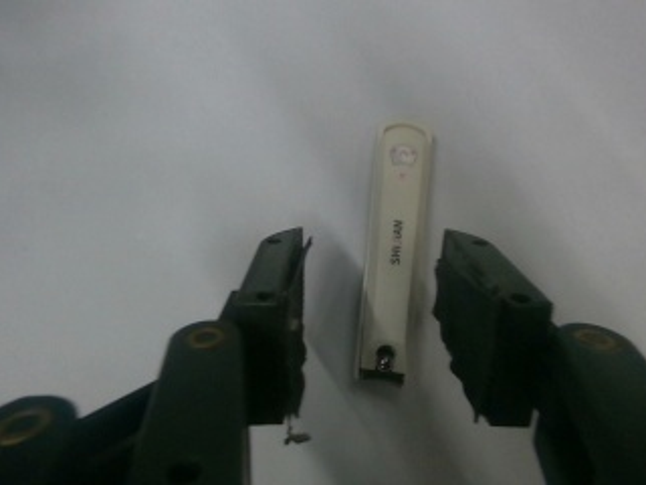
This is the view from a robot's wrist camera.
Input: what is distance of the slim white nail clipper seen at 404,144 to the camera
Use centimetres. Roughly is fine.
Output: 13 cm
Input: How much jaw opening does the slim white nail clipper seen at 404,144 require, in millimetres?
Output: 14 mm
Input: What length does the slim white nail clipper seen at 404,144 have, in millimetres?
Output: 73 mm
